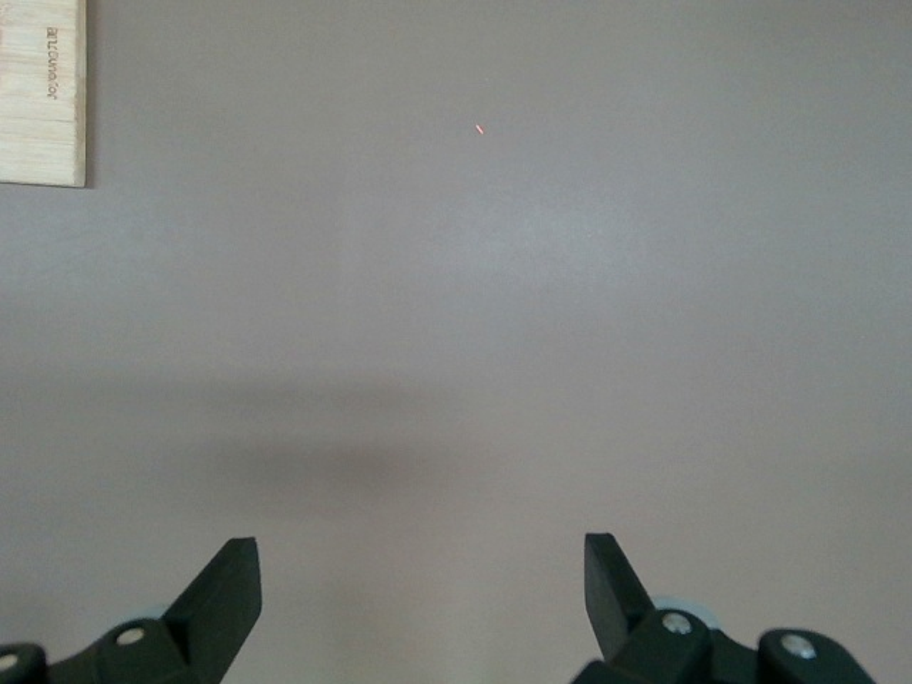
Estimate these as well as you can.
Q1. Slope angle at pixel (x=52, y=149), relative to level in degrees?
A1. about 3 degrees

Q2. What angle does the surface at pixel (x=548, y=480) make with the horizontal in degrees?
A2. about 0 degrees

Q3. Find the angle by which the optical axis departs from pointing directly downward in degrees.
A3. about 5 degrees

